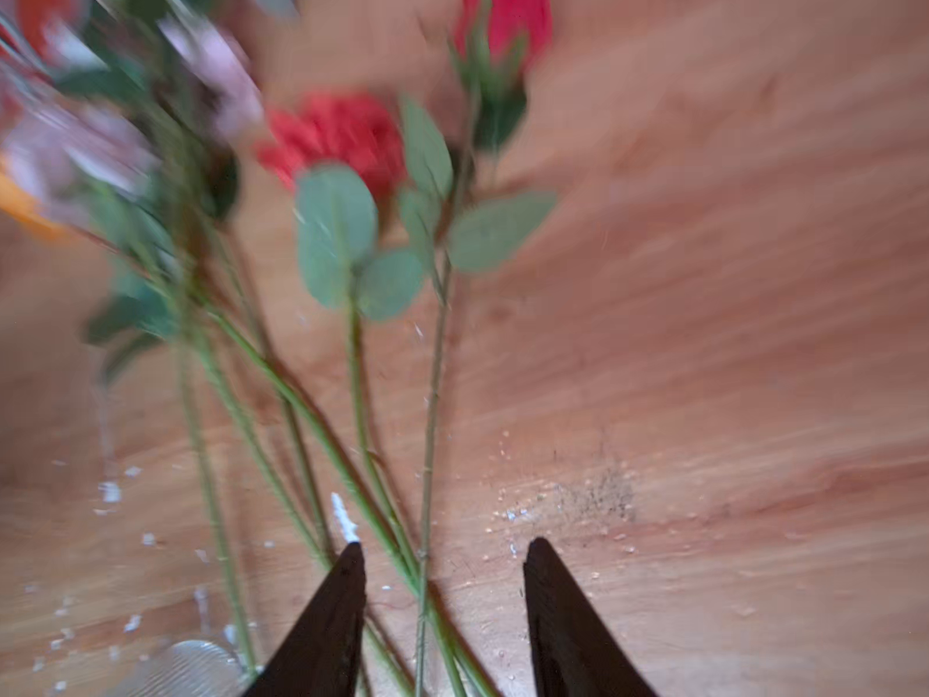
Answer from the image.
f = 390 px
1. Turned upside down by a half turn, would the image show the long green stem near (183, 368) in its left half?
no
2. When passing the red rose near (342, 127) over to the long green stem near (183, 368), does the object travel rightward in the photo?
no
